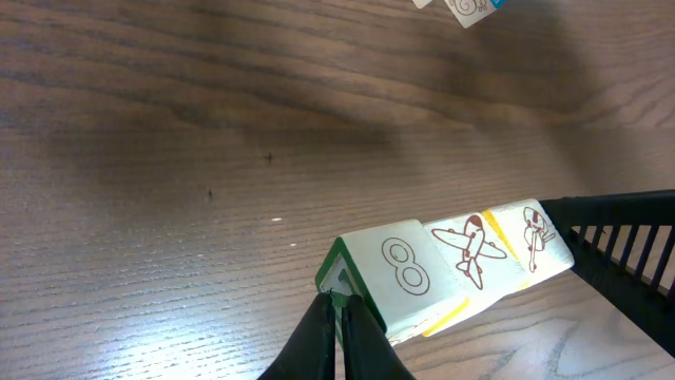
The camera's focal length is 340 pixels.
The camera is separated from the surface at (x=139, y=228) by 17 cm.
In the depth comparison of the surface at (x=455, y=124) and the surface at (x=297, y=42), the closer one is the surface at (x=297, y=42).
The segment joining the surface at (x=297, y=42) and the surface at (x=36, y=314) has a length of 19 cm.
In the real scene, the surface at (x=455, y=124) and the surface at (x=280, y=301) are separated by 18 cm, point to point.
From where the picture was taken, the surface at (x=458, y=120) is about 26 cm away.
Along the camera's viewing axis, the surface at (x=247, y=282) is 19 cm out.
The distance between the lens and the surface at (x=280, y=301) is 20 cm.
